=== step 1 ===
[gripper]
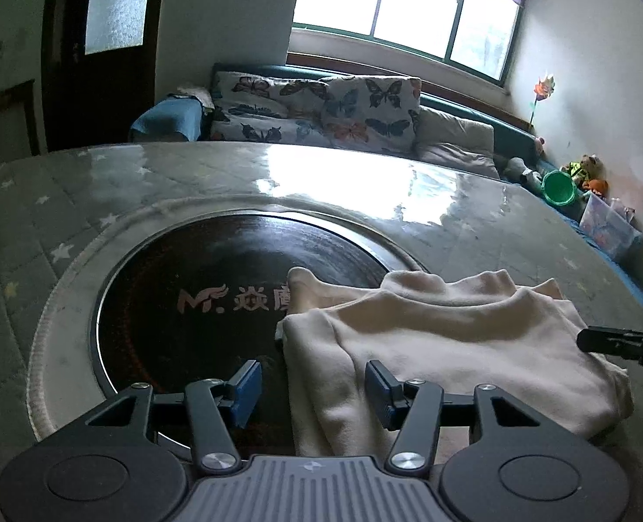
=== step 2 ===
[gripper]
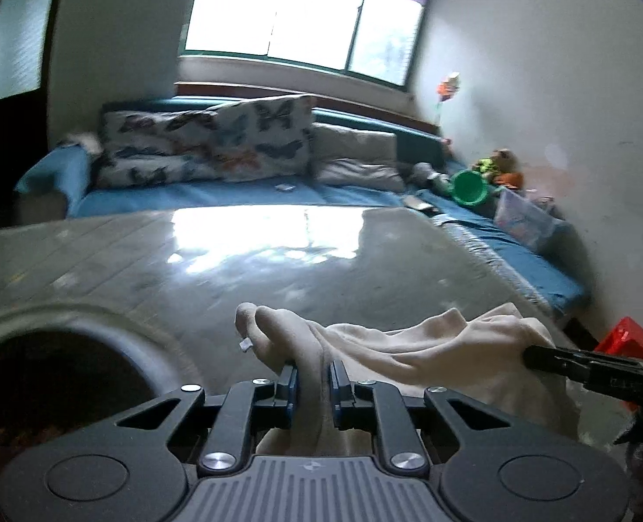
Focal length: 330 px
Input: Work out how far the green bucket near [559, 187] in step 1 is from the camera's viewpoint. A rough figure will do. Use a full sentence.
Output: Measured from the camera, the green bucket near [559, 187] in step 1 is 174 cm away.
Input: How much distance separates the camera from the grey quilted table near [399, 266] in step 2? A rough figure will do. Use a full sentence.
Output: From where the picture was taken, the grey quilted table near [399, 266] in step 2 is about 43 cm away.
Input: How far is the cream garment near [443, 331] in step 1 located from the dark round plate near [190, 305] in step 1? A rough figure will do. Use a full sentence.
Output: A string stretched from the cream garment near [443, 331] in step 1 to the dark round plate near [190, 305] in step 1 would measure 17 cm.
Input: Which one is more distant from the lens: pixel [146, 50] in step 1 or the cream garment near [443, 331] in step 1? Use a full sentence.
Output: Between pixel [146, 50] in step 1 and the cream garment near [443, 331] in step 1, the object deeper in the scene is pixel [146, 50] in step 1.
